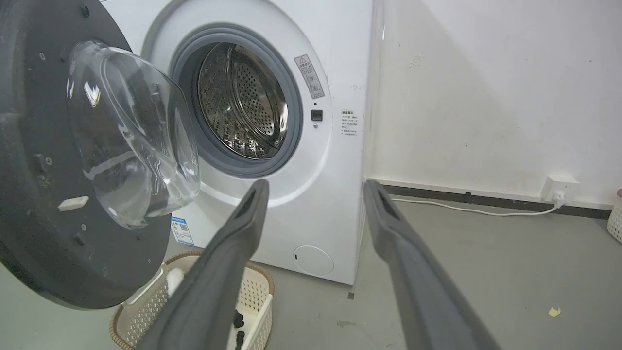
1. Is the spot at 550,249 farther from the camera than the spot at 368,33, or is it the other way around?
spot at 550,249
2. camera to the spot at 216,111 distance pls
Use centimetres. Roughly is fine.
63
3. Tell me by how much the spot at 333,296 is farther from the camera than the spot at 340,49. Use centimetres. Roughly is fine.
26
4. Distance of the spot at 340,49 relative to the spot at 333,296 in centimetres? Roughly is fine.
59
5. What's the z-distance of the spot at 506,68 from the camera in centimetres? Roughly is fine.
74
6. How far away from the viewer does the spot at 275,249 sit in centimetres? Roughly is fine.
68
